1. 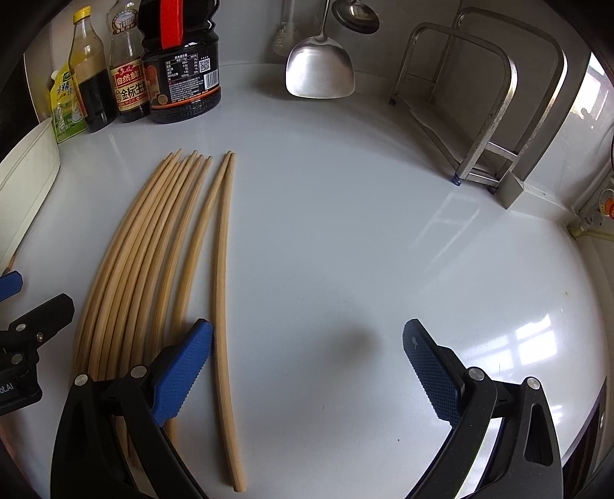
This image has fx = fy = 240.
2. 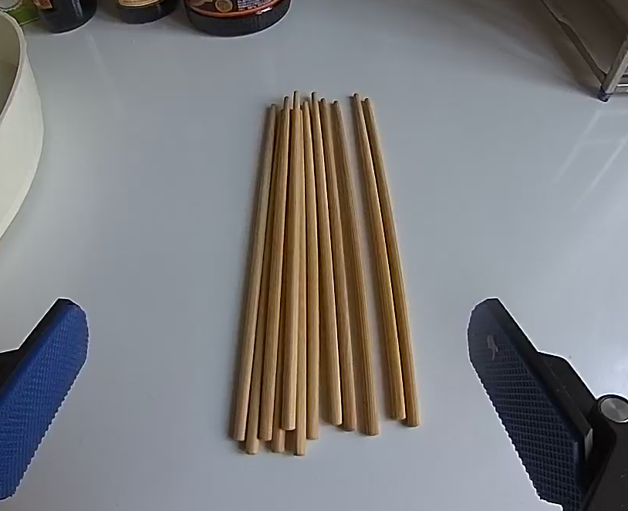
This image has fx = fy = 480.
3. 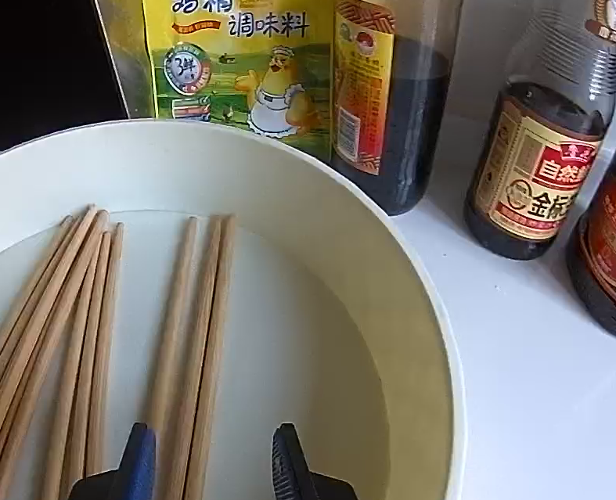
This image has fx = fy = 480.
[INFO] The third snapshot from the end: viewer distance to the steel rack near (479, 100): 8.2 in
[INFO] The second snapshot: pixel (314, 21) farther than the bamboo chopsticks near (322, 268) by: 4.4 in
